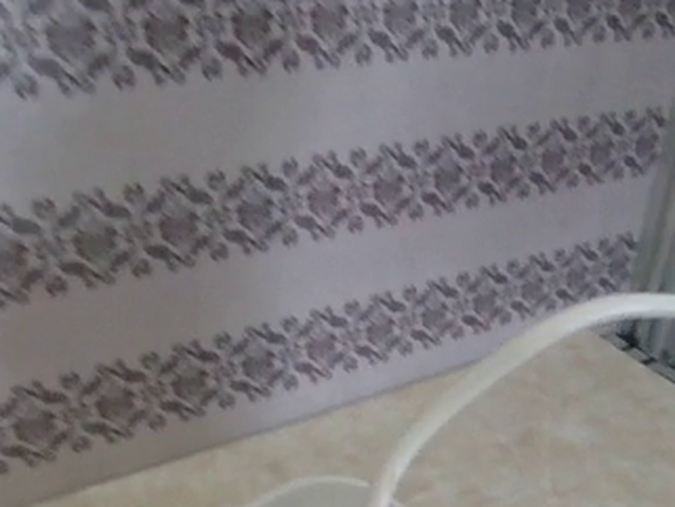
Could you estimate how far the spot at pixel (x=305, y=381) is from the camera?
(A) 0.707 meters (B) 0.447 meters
(A) 0.707 meters
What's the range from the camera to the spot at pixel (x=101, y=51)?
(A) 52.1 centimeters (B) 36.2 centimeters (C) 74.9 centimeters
(A) 52.1 centimeters
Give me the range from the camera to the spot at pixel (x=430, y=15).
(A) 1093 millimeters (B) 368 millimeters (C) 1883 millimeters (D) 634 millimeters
(D) 634 millimeters
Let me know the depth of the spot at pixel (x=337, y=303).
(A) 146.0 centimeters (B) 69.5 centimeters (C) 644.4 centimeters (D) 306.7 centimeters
(B) 69.5 centimeters
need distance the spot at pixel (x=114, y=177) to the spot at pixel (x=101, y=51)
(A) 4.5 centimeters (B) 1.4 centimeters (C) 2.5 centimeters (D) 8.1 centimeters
(D) 8.1 centimeters
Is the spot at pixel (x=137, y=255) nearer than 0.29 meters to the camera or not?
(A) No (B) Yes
(A) No
